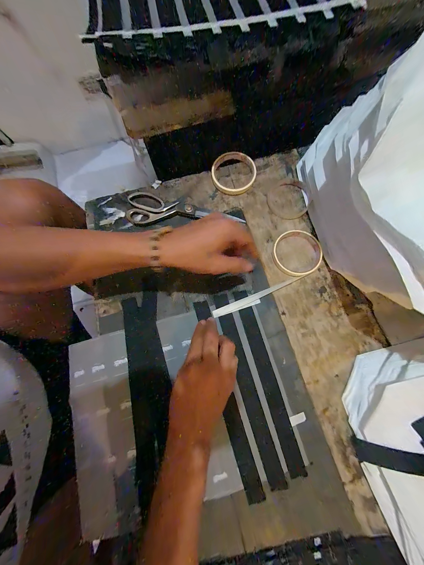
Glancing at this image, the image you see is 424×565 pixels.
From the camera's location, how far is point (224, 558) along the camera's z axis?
245mm

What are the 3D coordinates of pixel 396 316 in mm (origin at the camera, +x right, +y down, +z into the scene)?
(309, 57, 316)

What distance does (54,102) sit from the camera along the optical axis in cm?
73.1

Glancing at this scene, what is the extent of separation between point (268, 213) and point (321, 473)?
0.432m

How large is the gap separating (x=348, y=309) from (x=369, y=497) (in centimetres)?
25.8

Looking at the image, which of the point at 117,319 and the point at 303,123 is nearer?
the point at 117,319

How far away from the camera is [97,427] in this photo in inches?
10.91

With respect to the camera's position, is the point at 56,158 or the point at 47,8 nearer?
the point at 47,8

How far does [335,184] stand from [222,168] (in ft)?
0.707

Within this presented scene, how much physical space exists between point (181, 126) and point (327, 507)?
27.52 inches

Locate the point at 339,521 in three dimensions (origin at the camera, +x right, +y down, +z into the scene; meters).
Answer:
(0.172, 0.323, 0.255)

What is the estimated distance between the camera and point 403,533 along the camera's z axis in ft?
0.780

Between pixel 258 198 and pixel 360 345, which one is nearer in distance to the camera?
pixel 360 345

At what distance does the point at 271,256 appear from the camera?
353mm

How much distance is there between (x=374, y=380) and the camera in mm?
285

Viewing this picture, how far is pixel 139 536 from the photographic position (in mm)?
226

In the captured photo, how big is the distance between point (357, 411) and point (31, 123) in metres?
1.416

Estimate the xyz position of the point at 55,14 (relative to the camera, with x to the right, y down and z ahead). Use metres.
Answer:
(-0.376, -0.644, 0.452)

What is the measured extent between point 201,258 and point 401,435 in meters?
0.361

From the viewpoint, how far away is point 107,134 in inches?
34.51

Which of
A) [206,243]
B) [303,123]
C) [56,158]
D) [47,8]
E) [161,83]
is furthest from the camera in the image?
[56,158]

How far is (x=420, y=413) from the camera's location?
0.262 metres

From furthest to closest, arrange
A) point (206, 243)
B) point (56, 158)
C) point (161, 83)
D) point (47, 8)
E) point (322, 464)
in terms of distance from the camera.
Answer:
point (56, 158) > point (47, 8) > point (161, 83) > point (322, 464) > point (206, 243)
